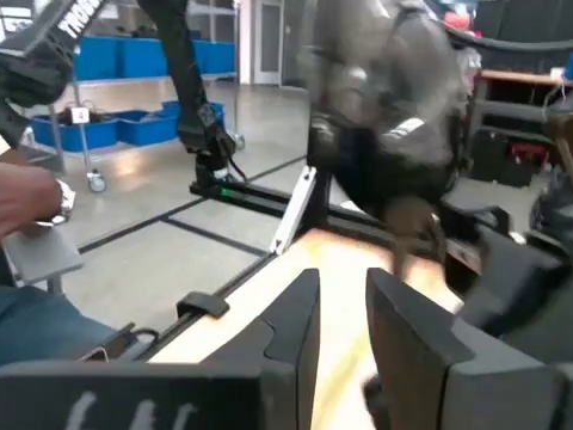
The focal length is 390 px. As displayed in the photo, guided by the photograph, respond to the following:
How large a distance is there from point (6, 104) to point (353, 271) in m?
0.464

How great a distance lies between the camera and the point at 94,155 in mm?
2933

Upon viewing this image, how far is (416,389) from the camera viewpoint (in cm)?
6.8

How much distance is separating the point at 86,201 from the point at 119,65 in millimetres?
1067

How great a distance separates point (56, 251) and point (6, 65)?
39.0 cm

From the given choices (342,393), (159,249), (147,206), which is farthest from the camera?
(147,206)

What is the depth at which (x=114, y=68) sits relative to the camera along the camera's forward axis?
9.529ft

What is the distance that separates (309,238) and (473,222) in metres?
0.439

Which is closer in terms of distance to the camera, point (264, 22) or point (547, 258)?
point (547, 258)

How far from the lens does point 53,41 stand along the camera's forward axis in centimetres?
45.3

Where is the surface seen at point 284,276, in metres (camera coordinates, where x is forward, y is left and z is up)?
(0.514, 0.002, -0.082)

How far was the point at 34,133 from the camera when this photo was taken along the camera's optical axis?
9.751 ft

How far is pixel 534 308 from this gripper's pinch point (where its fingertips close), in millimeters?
69

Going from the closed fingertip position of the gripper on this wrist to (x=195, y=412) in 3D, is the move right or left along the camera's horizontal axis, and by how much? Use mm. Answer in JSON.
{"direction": "left", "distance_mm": 24}

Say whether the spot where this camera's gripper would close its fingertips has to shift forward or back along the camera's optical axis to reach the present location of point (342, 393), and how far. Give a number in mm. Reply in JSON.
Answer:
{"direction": "forward", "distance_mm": 234}

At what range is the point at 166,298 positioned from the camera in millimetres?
1706

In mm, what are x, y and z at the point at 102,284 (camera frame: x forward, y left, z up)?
(1784, 841, -319)

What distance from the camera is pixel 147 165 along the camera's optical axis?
3.423 metres

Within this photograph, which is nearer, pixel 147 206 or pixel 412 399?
pixel 412 399

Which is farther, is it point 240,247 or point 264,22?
point 264,22

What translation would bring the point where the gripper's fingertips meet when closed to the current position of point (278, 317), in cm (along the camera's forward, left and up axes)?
(-3.6, 1.7, 0.0)

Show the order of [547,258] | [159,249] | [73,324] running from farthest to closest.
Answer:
[159,249] → [73,324] → [547,258]

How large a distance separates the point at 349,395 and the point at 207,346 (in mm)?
149

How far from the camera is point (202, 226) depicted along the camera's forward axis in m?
2.355

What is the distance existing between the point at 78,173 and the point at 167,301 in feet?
6.177

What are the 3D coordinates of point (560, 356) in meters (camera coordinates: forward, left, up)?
(0.103, -0.077, -0.040)

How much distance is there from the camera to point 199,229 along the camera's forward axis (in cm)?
231.9
